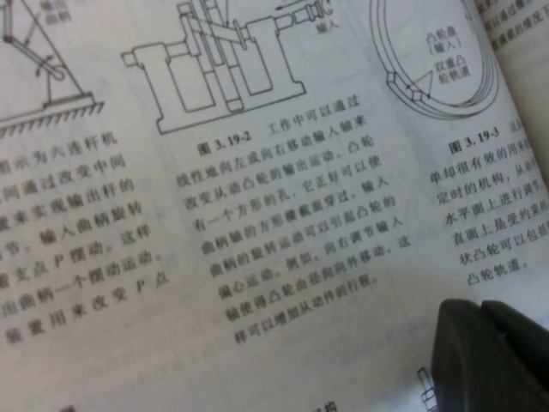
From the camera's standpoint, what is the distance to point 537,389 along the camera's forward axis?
0.078 metres

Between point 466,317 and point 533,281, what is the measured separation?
3.1cm

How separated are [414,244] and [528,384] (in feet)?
0.135

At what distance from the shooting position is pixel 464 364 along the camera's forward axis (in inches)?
3.45

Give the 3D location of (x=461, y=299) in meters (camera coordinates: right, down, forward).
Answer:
(0.042, 0.019, 0.116)

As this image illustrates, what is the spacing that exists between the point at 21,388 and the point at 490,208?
104mm

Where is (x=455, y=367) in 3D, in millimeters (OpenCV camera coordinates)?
(34, 29, 97)

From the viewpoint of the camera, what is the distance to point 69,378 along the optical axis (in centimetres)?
9.4

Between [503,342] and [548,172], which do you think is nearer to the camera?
[503,342]

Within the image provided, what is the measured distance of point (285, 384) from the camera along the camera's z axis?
0.105 metres

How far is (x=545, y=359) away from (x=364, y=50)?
7.2 cm

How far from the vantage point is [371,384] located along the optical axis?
110 mm

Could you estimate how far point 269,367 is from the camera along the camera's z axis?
104 mm

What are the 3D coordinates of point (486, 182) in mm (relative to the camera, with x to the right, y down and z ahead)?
(50, -7, 122)

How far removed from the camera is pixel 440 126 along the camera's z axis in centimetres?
12.0

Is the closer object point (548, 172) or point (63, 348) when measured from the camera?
point (63, 348)

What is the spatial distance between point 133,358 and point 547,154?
0.341 ft

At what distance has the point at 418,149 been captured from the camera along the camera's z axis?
11.8 centimetres

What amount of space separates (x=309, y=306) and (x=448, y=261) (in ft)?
0.113

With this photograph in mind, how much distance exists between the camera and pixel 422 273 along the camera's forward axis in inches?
4.53
